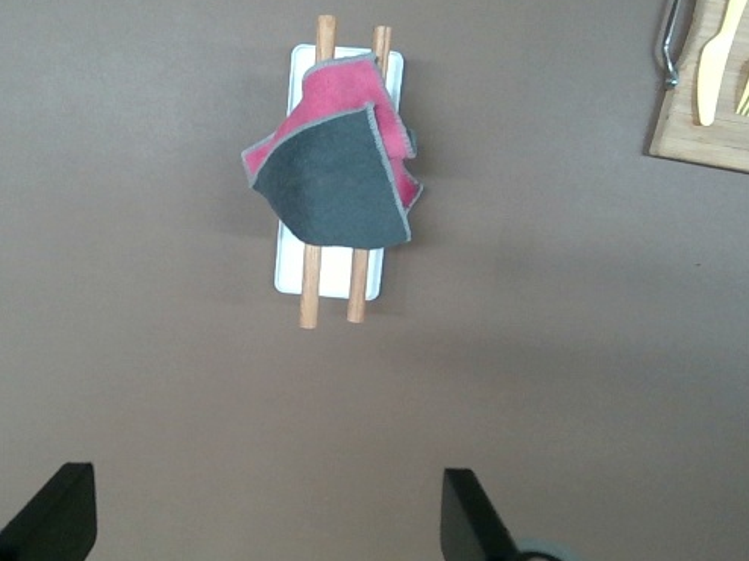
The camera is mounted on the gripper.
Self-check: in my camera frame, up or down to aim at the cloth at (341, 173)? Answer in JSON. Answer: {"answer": "up"}
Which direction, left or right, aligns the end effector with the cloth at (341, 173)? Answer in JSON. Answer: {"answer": "right"}
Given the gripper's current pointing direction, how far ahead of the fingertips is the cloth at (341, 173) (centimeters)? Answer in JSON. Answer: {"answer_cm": 27.5}
